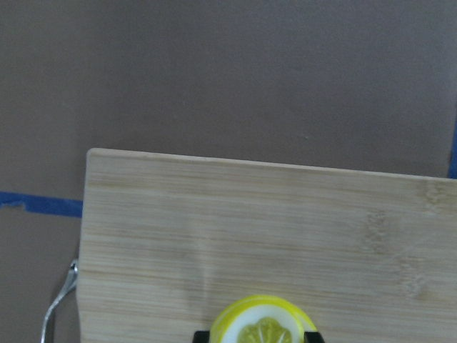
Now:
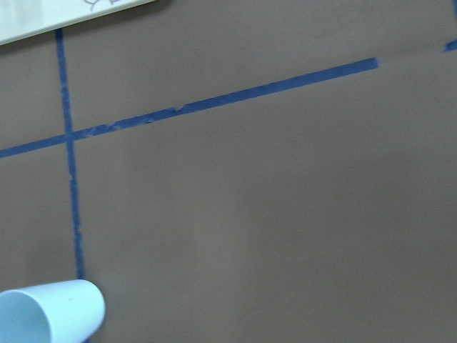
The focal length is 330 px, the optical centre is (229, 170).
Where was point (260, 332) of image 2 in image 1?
out of view
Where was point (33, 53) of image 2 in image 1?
out of view
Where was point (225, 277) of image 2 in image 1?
out of view
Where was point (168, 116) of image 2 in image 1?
out of view
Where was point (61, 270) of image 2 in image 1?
out of view
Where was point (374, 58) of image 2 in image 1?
out of view
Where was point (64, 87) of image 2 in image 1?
out of view
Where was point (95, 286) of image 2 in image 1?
out of view
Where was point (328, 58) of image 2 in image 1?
out of view
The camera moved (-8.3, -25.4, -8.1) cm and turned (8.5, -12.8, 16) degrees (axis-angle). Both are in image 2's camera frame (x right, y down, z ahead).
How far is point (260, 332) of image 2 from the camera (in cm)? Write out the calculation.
In image 1: out of view, so can't triangulate
Estimated depth ≈ 30.3 cm
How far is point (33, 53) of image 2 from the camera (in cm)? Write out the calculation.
In image 1: out of view, so can't triangulate
Estimated depth ≈ 39.0 cm
